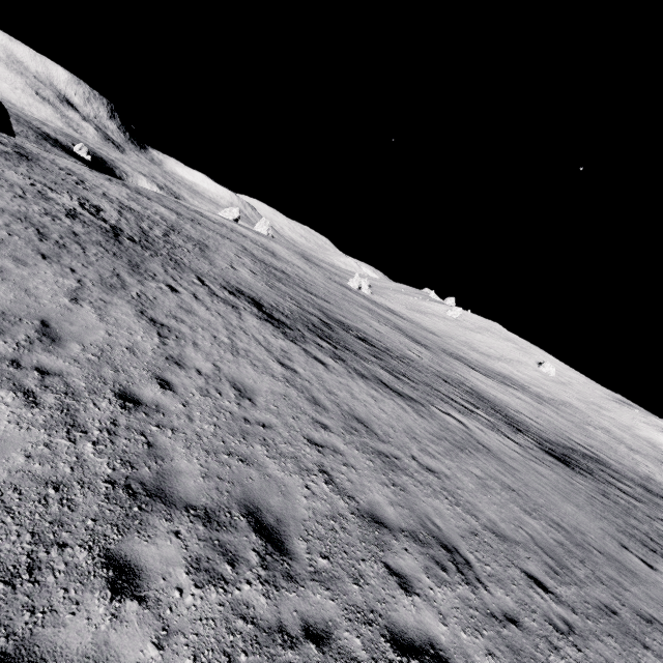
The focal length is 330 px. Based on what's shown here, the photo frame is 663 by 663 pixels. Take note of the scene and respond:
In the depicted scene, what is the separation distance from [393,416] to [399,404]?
1951mm

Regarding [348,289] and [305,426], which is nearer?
[305,426]

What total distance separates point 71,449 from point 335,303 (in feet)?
110

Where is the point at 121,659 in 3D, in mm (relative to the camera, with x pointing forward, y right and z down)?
(2963, -1875, 2930)

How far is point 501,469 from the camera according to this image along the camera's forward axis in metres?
13.2

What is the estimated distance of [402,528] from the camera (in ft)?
21.8

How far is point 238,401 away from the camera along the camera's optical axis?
7.97 metres

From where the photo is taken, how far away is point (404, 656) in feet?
14.1

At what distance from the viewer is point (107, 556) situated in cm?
363

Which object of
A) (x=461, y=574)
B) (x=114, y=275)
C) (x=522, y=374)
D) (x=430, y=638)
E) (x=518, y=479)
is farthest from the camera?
(x=522, y=374)

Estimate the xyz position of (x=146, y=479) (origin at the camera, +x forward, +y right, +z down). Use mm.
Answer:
(4762, -2656, 2120)

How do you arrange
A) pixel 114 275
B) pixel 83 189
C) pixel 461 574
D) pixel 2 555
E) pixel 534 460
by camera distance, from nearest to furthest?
pixel 2 555 → pixel 461 574 → pixel 114 275 → pixel 534 460 → pixel 83 189

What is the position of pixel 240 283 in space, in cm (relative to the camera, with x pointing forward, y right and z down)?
(2120, -580, -308)

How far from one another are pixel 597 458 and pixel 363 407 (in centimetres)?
2900

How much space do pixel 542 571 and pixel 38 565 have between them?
966 centimetres

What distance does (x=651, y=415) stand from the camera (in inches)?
2739

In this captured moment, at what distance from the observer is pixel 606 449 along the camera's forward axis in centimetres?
3675

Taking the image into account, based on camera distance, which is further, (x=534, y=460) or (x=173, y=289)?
(x=534, y=460)

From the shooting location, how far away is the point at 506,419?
24.2 m

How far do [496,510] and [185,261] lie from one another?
1846cm

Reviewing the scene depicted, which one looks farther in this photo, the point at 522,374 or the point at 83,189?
the point at 522,374

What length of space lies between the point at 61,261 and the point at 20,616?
10.3 metres

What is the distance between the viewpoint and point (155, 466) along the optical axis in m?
5.04
